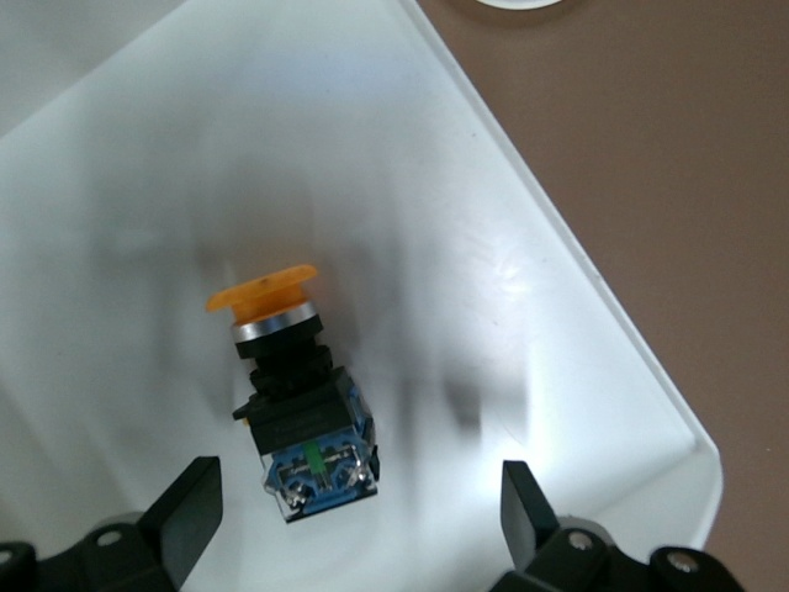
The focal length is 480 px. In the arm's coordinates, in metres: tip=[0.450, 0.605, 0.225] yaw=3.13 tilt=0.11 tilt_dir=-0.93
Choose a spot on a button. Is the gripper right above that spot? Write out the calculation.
Button: at (285, 370)
Going straight down, the gripper lands at: (366, 471)
Gap right in the image ~ -0.026 m
Gap up in the image ~ 0.036 m
Image right, in the arm's axes = (cos(yaw), sin(yaw)) = (cos(3.13), sin(3.13)) = (-1.000, 0.012)
Image up, in the arm's axes = (-sin(yaw), cos(yaw)) = (-0.012, -1.000)
Move = gap right * image right + gap up * image up = -0.026 * (-1.000, 0.012) + 0.036 * (-0.012, -1.000) = (0.026, -0.036) m
Target = tip + move = (0.450, 0.605) + (0.026, -0.036) = (0.476, 0.569) m
Length of the move = sqrt(0.026**2 + (-0.036)**2) = 0.044 m
Lined up (within 0.02 m)? 0.044 >= 0.02, so no
